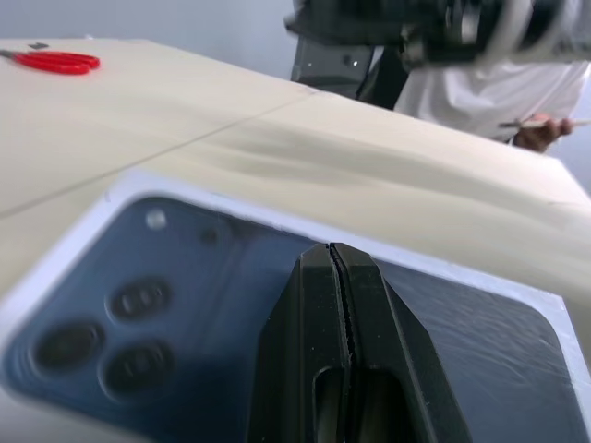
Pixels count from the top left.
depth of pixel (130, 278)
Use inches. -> approximately 4.5 in
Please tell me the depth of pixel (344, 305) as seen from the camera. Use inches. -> approximately 2.7 in
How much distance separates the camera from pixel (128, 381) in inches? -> approximately 3.6 in
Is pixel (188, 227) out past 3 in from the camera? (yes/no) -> yes
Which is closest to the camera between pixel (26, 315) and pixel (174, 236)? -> pixel (26, 315)
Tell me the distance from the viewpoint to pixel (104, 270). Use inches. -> approximately 4.5 in
